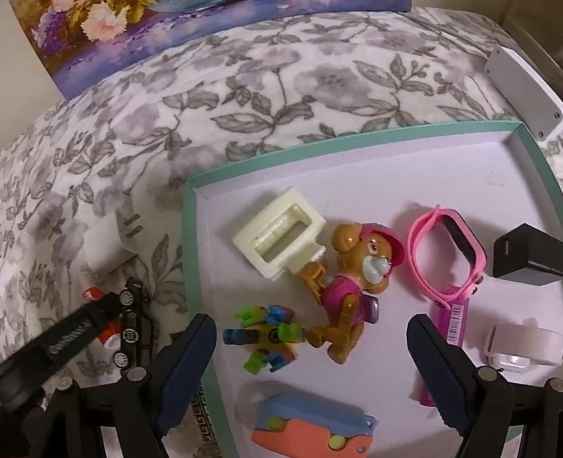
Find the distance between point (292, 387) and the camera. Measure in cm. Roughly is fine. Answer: I'd say 16 cm.
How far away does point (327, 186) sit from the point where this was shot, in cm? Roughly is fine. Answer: It's 20 cm away.
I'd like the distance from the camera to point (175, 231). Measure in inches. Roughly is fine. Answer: I'd estimate 8 in.
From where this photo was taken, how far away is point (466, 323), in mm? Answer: It's roughly 149 mm from the lens.
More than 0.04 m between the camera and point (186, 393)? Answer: Yes.
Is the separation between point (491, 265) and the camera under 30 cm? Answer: Yes.
